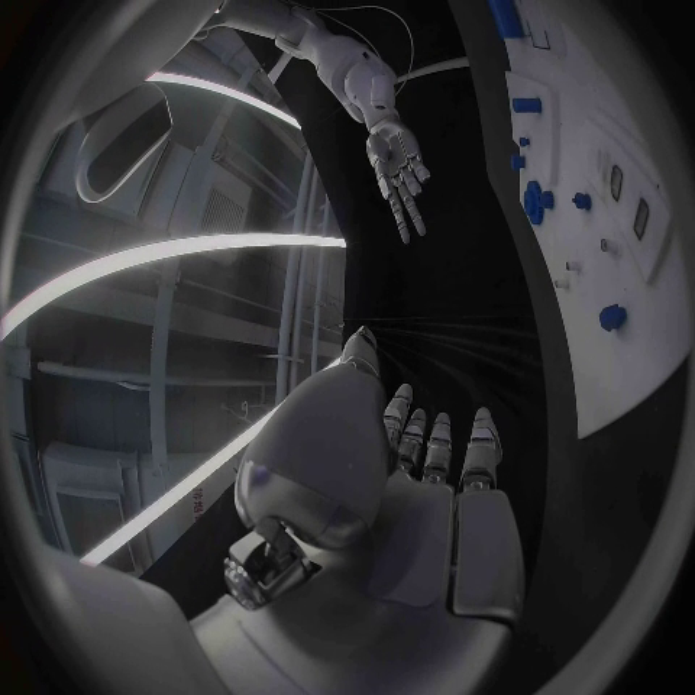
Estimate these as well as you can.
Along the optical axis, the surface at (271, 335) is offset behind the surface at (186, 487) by 1.40 metres.
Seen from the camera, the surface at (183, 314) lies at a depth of 1.50 metres.
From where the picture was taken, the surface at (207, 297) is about 1.79 metres away.
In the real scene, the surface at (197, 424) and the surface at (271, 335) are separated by 1.21 metres, point to point.
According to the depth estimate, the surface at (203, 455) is 1.72 metres from the camera.
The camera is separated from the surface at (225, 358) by 1.96 metres.
